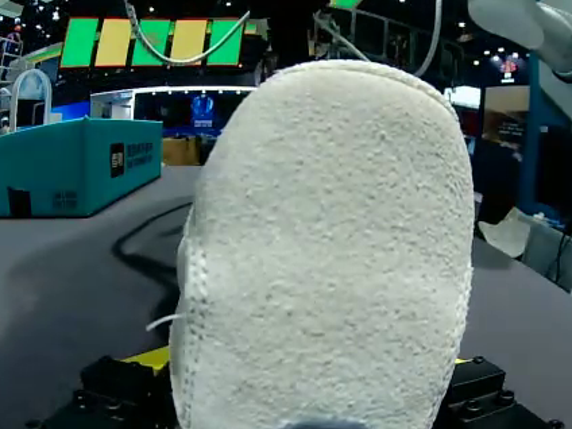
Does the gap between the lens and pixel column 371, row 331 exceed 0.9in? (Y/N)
Y.
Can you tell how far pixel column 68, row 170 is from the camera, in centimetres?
31.6cm.
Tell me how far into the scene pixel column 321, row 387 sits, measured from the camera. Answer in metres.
0.046m.
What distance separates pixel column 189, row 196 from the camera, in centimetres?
49.7cm.
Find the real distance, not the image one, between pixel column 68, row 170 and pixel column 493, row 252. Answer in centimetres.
62.0cm.
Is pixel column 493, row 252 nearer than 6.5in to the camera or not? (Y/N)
N.
